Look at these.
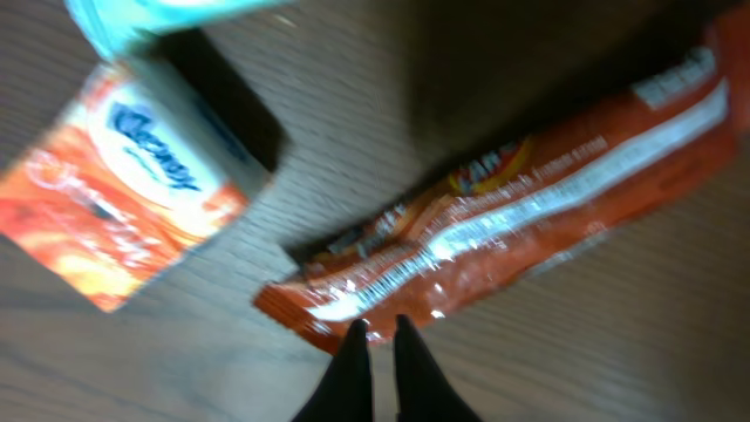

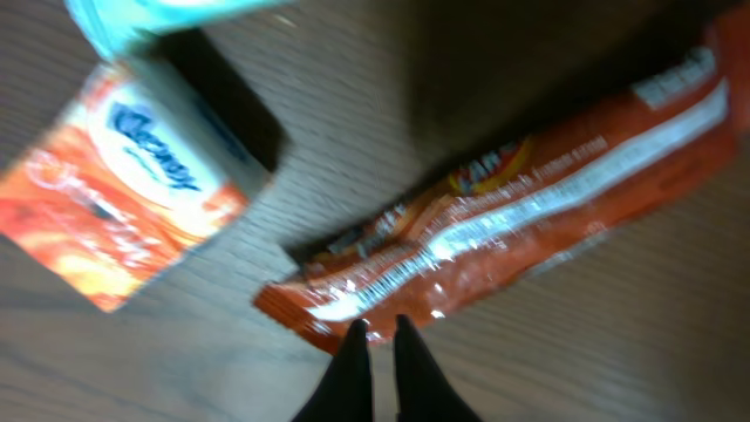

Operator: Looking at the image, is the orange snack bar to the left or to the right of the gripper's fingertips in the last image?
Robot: left
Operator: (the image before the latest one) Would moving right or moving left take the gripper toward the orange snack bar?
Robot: left
